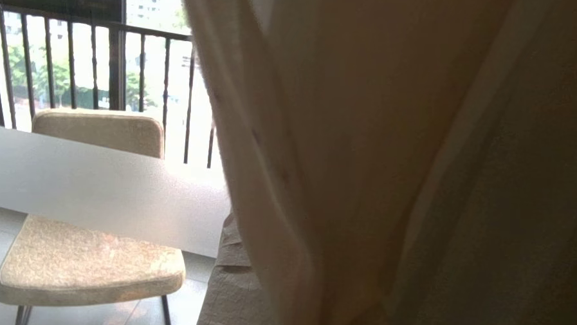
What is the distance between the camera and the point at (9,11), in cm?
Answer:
Its depth is about 198.5 centimeters.
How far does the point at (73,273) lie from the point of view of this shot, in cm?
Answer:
135.1 centimeters from the camera.
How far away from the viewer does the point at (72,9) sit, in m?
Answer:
1.973 meters, roughly.
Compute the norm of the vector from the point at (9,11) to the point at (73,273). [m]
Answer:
Roughly 1.475 meters.
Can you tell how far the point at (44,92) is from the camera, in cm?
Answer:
It's about 211.5 centimeters away.
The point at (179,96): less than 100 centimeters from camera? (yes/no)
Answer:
No
